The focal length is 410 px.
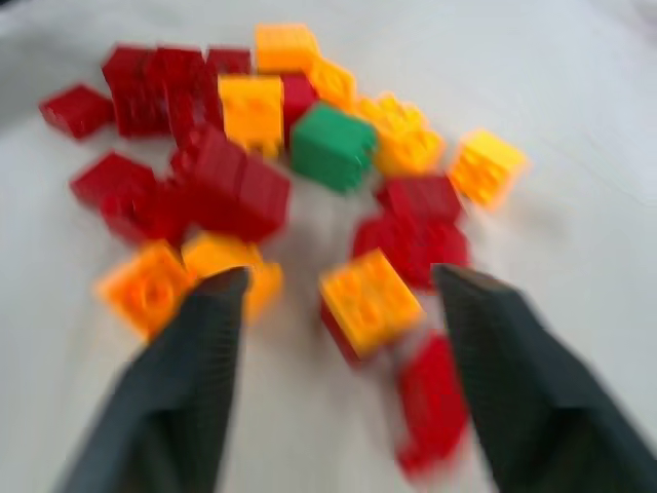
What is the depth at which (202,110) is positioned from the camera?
216 millimetres

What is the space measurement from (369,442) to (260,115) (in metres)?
0.157

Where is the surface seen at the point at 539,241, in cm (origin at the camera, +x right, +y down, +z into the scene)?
(11.5, -0.2, 21.5)

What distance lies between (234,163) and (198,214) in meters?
0.025

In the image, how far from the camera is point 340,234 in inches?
8.06

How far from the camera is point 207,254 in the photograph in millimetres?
161

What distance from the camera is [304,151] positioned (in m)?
0.211

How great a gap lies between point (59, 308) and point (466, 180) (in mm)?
203

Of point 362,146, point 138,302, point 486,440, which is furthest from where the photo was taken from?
point 362,146

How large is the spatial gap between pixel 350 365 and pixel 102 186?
134 millimetres

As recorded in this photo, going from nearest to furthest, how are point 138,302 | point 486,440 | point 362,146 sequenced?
point 486,440
point 138,302
point 362,146

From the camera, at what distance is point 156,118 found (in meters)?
0.220

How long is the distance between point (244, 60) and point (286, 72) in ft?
0.084

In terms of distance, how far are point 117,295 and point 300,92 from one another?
5.70 inches

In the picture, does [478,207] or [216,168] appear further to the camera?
[478,207]

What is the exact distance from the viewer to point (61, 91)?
245 mm

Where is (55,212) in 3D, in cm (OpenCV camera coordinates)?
(-12.8, -1.6, 19.2)

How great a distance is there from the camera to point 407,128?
0.728ft

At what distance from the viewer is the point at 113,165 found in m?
0.190

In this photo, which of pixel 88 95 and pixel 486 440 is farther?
pixel 88 95

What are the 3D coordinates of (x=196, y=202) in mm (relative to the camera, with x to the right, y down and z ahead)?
(-50, -17, 161)

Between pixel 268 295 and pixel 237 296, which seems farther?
pixel 268 295

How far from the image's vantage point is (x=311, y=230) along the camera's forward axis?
0.205m
